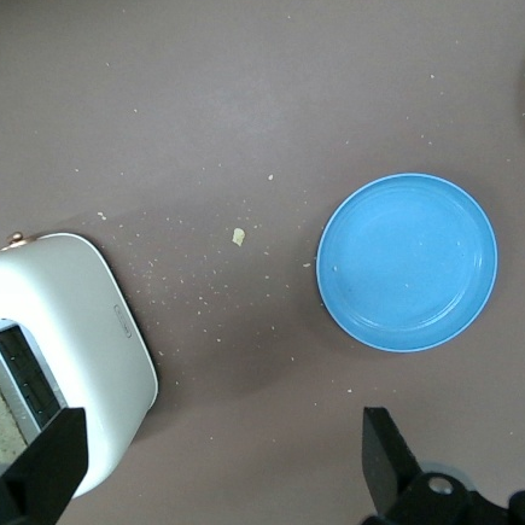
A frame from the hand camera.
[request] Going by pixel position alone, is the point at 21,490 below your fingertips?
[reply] Yes.
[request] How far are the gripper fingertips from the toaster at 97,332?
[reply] Approximately 0.302 m.
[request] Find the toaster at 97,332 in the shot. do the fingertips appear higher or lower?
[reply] Lower.
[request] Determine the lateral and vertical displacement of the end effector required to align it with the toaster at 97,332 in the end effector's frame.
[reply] 0.138 m left / 0.046 m down.
